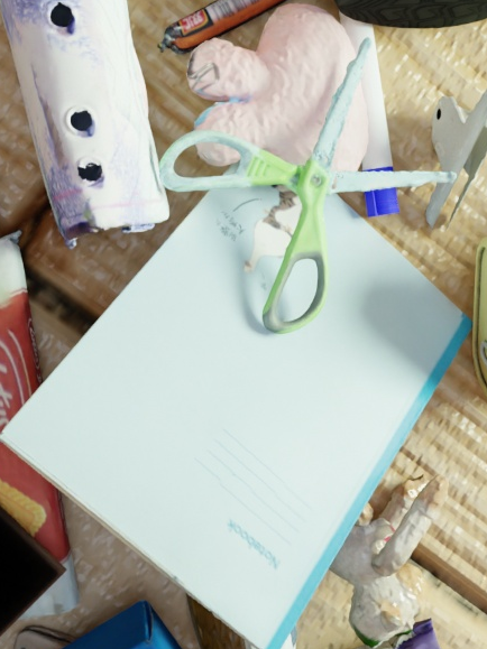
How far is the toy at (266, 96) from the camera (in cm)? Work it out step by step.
Edge pixels: (189, 88), (361, 89)
True size across the view ≈ 9.8 cm
Size in pixels = √((361 - 189)² + (89 - 88)²) = 172 px
Focal length ≈ 1030 px
Distance from the camera = focal length · true size / size in pixels = 1030 · 9.8 / 172 = 58.7 cm
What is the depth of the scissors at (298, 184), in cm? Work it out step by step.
Edge pixels: (159, 177), (372, 44)
True size across the view ≈ 13.7 cm
Size in pixels = √((372 - 159)² + (177 - 44)²) = 251 px
Distance from the camera = focal length · true size / size in pixels = 1030 · 13.7 / 251 = 56.2 cm
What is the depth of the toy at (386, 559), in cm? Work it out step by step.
Edge pixels: (405, 481), (367, 645)
True size across the view ≈ 10.0 cm
Size in pixels = √((405 - 367)² + (645 - 481)²) = 168 px
Distance from the camera = focal length · true size / size in pixels = 1030 · 10.0 / 168 = 61.3 cm
